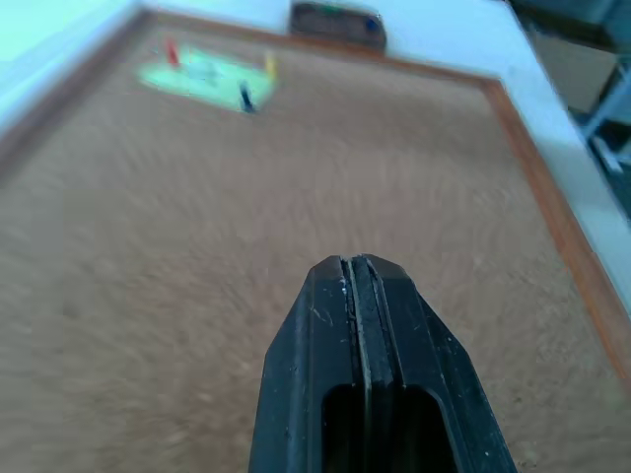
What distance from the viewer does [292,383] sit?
60 mm

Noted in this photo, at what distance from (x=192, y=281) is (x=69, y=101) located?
15.9cm

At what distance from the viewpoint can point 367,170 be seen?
234 mm

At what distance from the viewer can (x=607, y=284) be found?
0.666ft

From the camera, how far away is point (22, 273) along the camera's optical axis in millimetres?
148

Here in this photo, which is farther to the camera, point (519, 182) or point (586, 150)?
point (586, 150)

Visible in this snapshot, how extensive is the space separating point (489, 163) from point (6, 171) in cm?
27.9

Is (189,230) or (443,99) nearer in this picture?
(189,230)

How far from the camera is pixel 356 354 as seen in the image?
6.2 centimetres

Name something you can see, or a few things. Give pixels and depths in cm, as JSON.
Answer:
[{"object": "dark brown tray", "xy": [334, 17], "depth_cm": 38.2}]

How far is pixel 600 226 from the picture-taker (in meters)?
0.245

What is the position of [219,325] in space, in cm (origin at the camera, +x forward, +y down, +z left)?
(14.9, 3.3, 3.7)

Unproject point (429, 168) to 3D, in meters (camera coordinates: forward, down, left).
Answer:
(0.247, -0.045, -0.073)

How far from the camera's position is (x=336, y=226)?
0.199 meters

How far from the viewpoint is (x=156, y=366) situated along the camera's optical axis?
0.135 m

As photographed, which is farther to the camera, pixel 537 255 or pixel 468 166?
pixel 468 166

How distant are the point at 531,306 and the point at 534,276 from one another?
2.2 centimetres

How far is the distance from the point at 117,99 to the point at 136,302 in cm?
15.4
